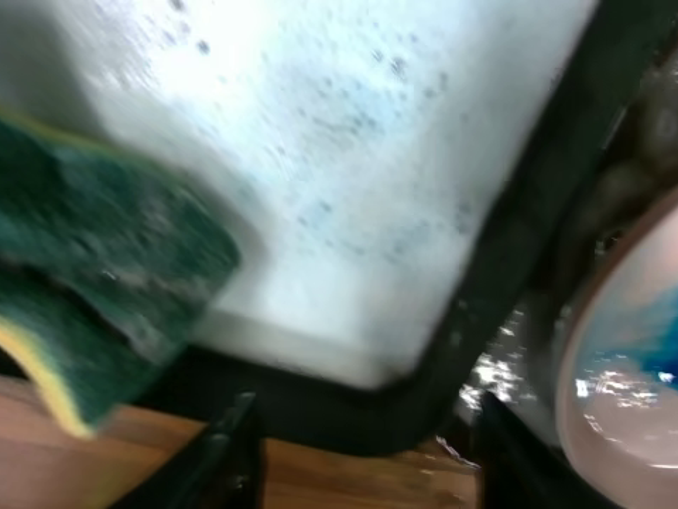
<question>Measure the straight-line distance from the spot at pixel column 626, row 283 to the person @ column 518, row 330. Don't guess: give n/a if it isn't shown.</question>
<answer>n/a</answer>
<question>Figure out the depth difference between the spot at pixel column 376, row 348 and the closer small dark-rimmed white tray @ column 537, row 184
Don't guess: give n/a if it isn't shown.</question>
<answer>2.9 cm</answer>
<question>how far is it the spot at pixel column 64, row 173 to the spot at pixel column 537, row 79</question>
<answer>14.2 cm</answer>
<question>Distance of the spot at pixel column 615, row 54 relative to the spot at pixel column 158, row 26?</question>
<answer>13.7 cm</answer>
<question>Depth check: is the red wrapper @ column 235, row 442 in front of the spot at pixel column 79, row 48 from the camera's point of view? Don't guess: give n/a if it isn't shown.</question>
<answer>n/a</answer>
